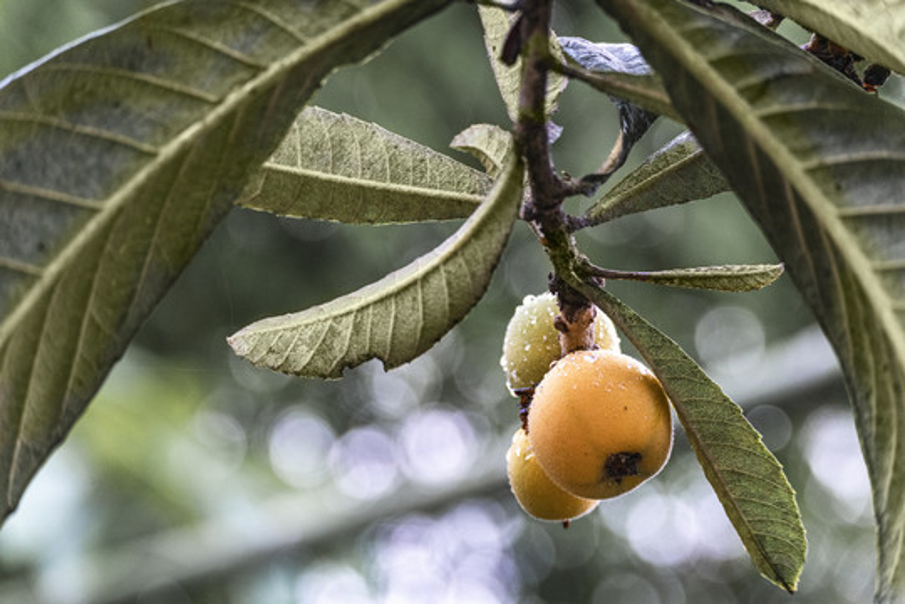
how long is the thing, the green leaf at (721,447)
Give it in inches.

3.8

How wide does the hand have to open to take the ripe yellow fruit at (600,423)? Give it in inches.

1.5

